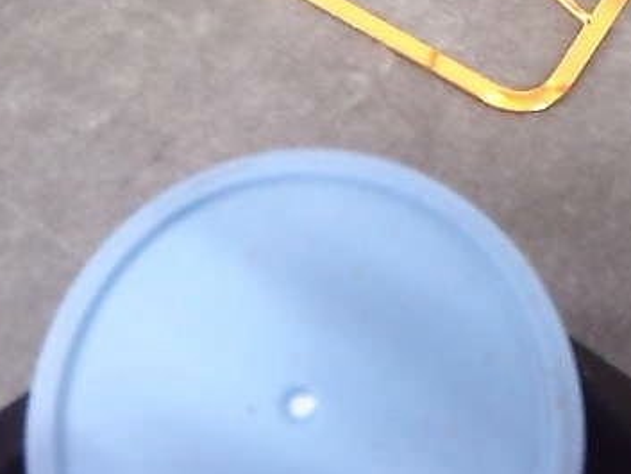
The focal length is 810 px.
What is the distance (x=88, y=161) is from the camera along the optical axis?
0.213m

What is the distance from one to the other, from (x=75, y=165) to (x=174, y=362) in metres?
0.139

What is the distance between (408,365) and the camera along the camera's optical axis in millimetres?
85

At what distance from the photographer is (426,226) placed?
0.088 m

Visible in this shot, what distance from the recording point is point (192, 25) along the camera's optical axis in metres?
0.221

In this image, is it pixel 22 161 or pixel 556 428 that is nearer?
pixel 556 428

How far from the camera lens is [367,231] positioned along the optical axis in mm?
88

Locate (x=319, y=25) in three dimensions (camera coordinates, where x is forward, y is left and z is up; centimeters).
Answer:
(21.7, -0.1, 5.7)

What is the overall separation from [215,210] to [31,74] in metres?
0.154

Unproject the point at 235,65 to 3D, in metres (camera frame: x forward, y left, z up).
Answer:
(0.216, 0.022, 0.046)

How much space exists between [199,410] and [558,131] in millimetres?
143

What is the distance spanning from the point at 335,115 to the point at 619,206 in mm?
73

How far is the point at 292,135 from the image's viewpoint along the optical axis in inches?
8.19

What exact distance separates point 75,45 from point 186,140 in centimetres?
4.5

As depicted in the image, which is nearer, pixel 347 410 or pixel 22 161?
pixel 347 410

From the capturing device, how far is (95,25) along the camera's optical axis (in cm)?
22.5

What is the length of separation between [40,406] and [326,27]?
6.05 inches

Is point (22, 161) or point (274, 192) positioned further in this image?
point (22, 161)

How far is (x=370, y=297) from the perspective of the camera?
8.6 cm

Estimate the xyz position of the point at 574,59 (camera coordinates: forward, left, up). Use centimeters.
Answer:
(20.3, -6.6, 4.5)

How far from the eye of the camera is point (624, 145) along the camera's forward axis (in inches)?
7.73
